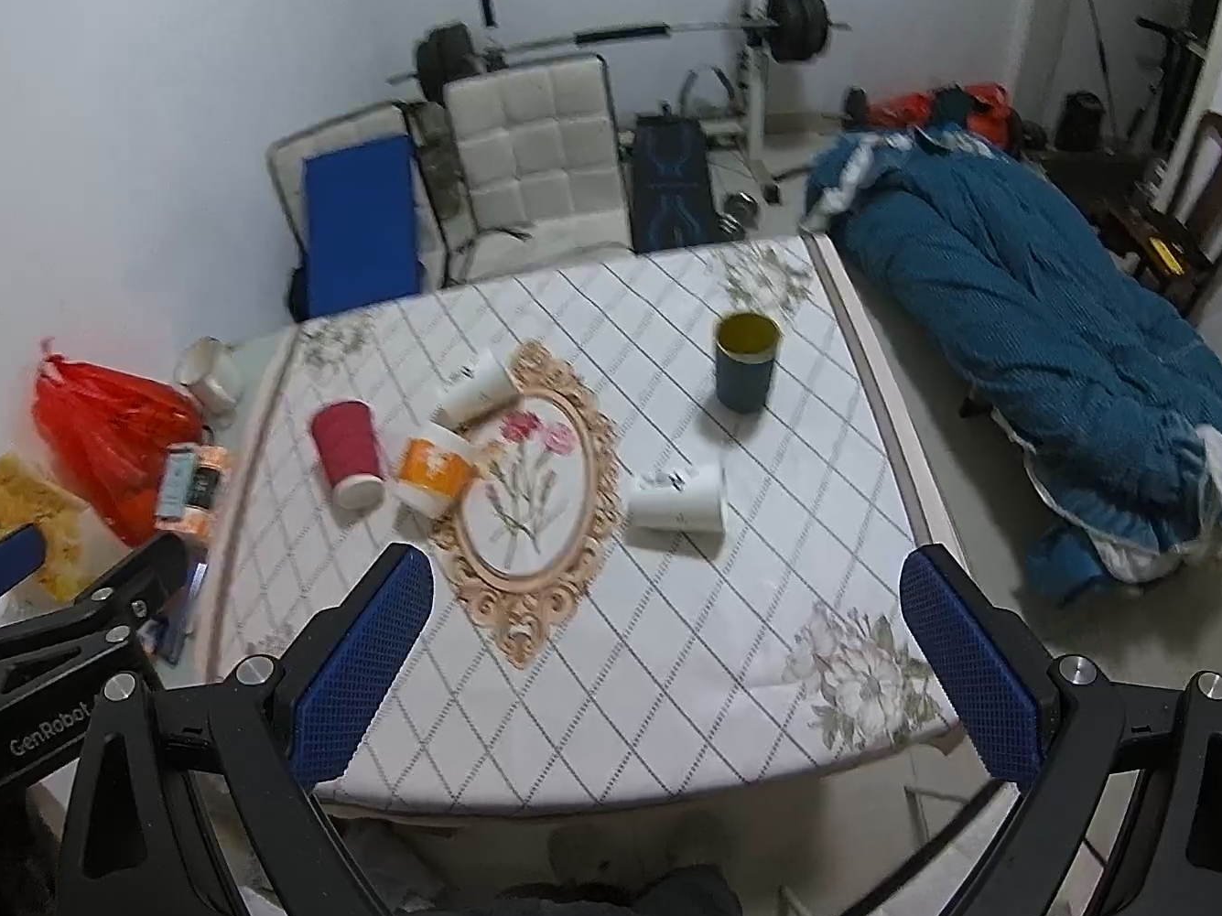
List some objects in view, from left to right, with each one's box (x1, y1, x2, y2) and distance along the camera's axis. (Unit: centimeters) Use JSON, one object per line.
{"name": "white paper cup", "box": [174, 338, 243, 424], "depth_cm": 63.8}
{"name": "white padded chair", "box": [265, 102, 447, 289], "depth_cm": 111.2}
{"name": "blue board", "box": [304, 135, 420, 317], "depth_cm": 114.8}
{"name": "red paper cup", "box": [310, 401, 384, 512], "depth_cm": 57.6}
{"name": "orange and white cup", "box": [394, 422, 478, 521], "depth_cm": 54.8}
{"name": "white paper cup", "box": [433, 350, 521, 429], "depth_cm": 62.9}
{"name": "white padded chair", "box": [445, 55, 631, 280], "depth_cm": 128.5}
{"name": "white paper cup", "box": [626, 461, 725, 533], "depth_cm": 52.3}
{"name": "blue board", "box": [631, 115, 724, 253], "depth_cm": 186.0}
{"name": "dark green cup", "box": [715, 312, 781, 413], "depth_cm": 61.4}
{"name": "red plastic bag", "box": [868, 83, 1012, 149], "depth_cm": 197.3}

